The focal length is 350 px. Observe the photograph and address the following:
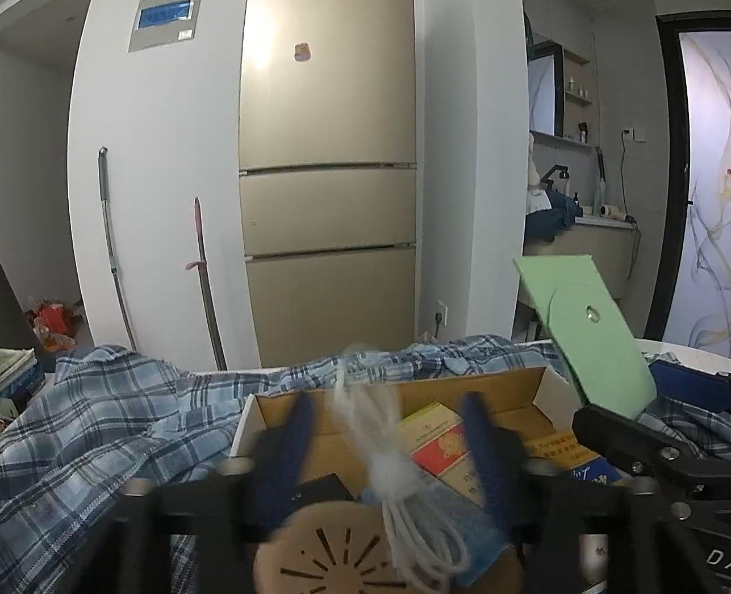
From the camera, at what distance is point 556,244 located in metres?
1.265

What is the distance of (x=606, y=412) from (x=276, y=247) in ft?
3.153

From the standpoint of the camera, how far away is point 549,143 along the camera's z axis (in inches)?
63.27

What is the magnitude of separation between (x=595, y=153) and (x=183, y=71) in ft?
7.483

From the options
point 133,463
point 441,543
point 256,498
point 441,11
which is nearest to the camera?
point 256,498

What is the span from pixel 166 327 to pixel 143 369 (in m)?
1.329

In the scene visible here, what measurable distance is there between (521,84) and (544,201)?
48.5cm

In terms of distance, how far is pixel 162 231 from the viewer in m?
1.307

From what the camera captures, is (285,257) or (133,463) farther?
(285,257)

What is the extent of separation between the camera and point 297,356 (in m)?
1.095

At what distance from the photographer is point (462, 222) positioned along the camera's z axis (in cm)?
128.6

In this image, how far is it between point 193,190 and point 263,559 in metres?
1.472

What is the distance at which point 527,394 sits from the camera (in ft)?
0.875

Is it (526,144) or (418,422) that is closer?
(418,422)

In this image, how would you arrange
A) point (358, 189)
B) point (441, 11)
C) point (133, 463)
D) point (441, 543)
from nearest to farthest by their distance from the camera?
point (441, 543)
point (133, 463)
point (358, 189)
point (441, 11)

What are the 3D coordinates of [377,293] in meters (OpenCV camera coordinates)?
(0.039, -0.011, 1.095)

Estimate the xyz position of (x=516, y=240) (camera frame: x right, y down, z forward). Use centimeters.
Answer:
(58.4, -22.5, 125.8)

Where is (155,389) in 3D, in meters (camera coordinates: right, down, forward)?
(-0.208, 0.088, 0.291)

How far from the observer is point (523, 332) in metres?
1.891

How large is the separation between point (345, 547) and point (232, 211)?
56.41 inches

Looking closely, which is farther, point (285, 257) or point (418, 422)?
point (285, 257)

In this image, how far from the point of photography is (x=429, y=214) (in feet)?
5.045

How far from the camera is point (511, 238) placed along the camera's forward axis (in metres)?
1.250
